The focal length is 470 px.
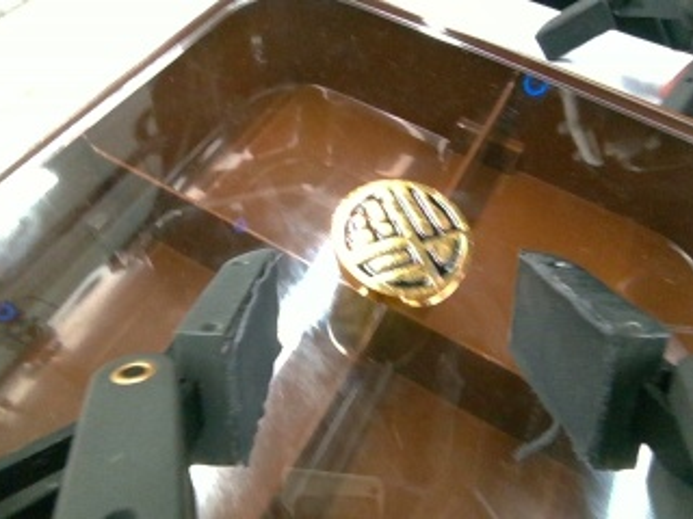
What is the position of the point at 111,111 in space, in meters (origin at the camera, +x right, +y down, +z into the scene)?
(-0.090, -0.057, 0.182)

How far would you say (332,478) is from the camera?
0.537 ft

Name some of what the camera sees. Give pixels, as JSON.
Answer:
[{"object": "brown lid", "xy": [401, 243]}]

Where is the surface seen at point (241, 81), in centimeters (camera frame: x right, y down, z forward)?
(-5.2, -9.0, 23.6)

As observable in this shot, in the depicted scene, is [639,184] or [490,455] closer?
[490,455]

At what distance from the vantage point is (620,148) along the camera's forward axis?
20.3 cm

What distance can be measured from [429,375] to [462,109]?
13.2 centimetres

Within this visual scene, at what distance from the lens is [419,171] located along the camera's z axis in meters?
0.235

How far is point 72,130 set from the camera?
17.1cm

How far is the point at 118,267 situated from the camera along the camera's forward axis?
0.201 meters

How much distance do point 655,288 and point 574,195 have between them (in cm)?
5.7

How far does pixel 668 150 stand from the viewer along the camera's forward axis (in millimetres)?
192

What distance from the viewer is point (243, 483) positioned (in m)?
0.162

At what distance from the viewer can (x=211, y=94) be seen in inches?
8.81

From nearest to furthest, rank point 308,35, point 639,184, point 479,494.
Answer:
point 479,494 < point 639,184 < point 308,35

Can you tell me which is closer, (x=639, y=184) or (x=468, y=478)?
(x=468, y=478)

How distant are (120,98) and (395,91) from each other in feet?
0.424

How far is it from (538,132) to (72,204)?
0.202 m
